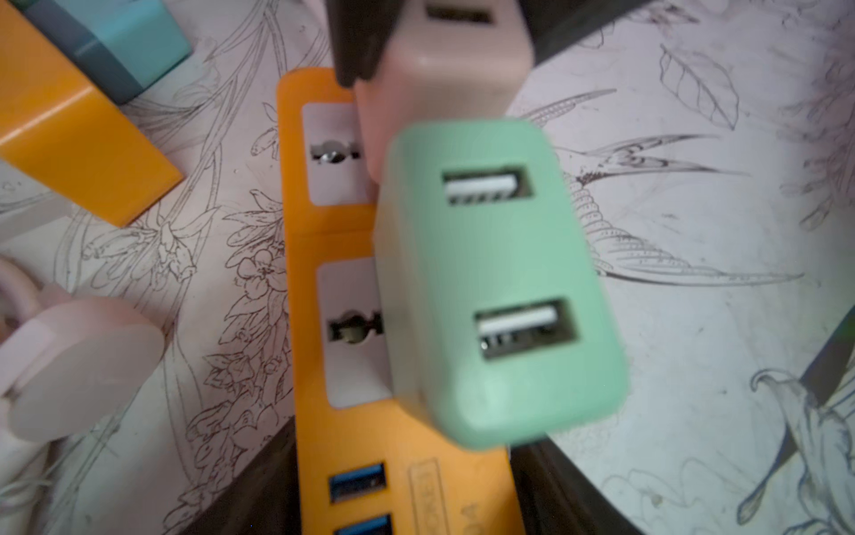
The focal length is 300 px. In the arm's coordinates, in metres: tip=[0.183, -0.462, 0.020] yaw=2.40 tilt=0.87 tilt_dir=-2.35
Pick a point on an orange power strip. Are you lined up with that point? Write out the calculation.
Orange power strip: pixel (387, 478)
Going straight down, the gripper lands at: (414, 431)
Error right in the image ≈ -0.007 m
Error up in the image ≈ -0.005 m
Image right, in the arm's axes = (cos(yaw), sin(yaw)) = (cos(2.40), sin(2.40)) = (-0.737, 0.675)
Image up, in the arm's axes = (-sin(yaw), cos(yaw)) = (-0.675, -0.737)
Move = error right × image right + error up × image up = -0.007 × (-0.737, 0.675) + (-0.005) × (-0.675, -0.737) = (0.009, -0.001) m
Goal = tip + move = (0.183, -0.462) + (0.009, -0.001) = (0.192, -0.463) m
Distance to move = √(0.009² + (-0.001)²) = 0.009 m
Lined up (within 0.02 m)? 0.009 < 0.02, so yes
